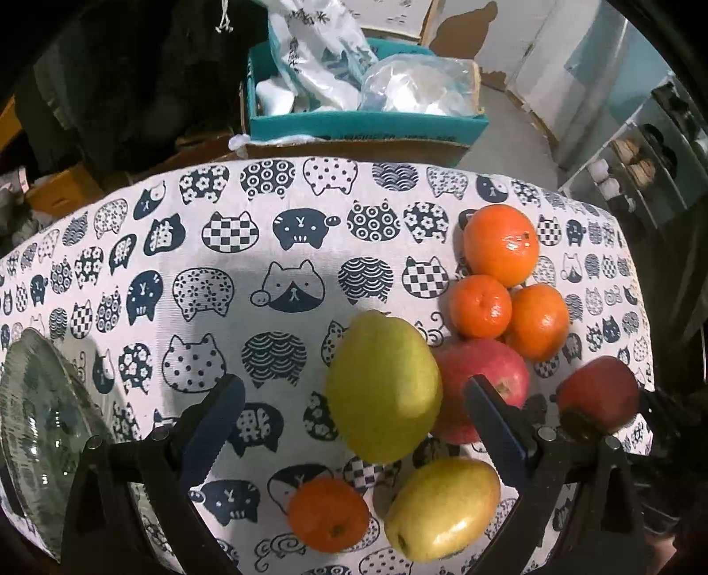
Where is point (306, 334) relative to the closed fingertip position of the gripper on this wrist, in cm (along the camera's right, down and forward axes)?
(-2.9, -1.2, 4.1)

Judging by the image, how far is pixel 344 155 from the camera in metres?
0.331

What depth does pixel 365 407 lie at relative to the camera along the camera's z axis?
11.8cm

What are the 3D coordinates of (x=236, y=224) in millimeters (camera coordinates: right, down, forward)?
(-82, -52, 175)

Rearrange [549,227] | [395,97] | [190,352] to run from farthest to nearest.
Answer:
[395,97] > [549,227] > [190,352]

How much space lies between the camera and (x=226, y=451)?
0.128 m

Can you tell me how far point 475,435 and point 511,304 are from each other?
0.335ft

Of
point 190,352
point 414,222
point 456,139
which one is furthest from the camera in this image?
point 456,139

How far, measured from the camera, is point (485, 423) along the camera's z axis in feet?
0.282

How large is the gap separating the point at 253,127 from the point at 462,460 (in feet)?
1.196

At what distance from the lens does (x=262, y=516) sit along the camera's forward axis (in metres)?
0.120

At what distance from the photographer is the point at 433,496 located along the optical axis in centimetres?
11.0

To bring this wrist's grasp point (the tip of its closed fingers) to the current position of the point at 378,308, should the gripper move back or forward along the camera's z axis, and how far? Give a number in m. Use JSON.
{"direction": "forward", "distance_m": 0.059}

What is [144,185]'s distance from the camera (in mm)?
168

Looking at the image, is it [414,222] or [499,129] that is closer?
[414,222]

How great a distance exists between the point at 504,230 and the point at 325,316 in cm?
14.1

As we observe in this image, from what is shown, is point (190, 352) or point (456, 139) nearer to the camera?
point (190, 352)

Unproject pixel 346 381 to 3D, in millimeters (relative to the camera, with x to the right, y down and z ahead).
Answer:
(-3, 40, 126)

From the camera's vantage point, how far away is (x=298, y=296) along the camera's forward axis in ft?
0.579

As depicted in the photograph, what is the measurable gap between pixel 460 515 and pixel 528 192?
29.2 cm

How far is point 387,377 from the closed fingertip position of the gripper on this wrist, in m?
0.021

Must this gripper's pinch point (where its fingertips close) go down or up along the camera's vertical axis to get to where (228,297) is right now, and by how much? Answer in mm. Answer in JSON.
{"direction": "up", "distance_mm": 35}

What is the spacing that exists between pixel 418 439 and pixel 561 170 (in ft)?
4.908

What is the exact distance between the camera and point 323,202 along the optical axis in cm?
19.4

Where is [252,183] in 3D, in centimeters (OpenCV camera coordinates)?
(-7.4, -8.6, 18.0)

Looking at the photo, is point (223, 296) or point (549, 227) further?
point (549, 227)

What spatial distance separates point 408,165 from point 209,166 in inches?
6.37
